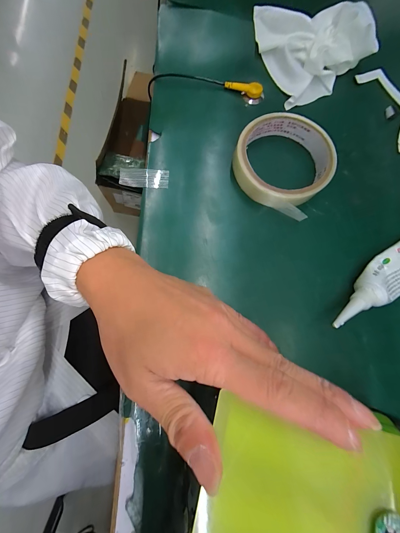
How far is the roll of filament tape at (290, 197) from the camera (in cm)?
22.4
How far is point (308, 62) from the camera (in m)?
0.229
